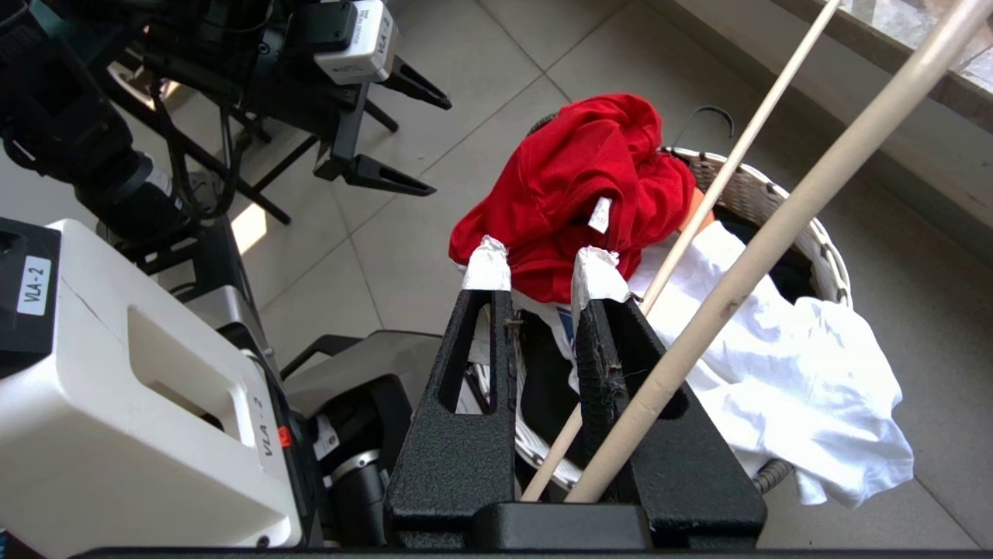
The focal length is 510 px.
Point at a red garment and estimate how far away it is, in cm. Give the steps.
Location: (587, 157)
Endpoints: (516, 148), (638, 264)
Size in the image = √((638 − 516)² + (264 − 148)²) = 168 px
Physical size ≈ 16.4 cm
Distance = focal length × physical size / size in the image = 510 × 16.4 / 168 = 49.8 cm
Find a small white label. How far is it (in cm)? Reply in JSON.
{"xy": [601, 212], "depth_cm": 42.0}
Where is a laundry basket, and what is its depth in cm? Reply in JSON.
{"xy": [753, 196], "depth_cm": 49.1}
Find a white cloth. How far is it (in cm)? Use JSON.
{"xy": [794, 387], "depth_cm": 37.7}
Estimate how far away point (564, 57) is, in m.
1.111
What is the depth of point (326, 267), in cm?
127.7
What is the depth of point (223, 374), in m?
0.501
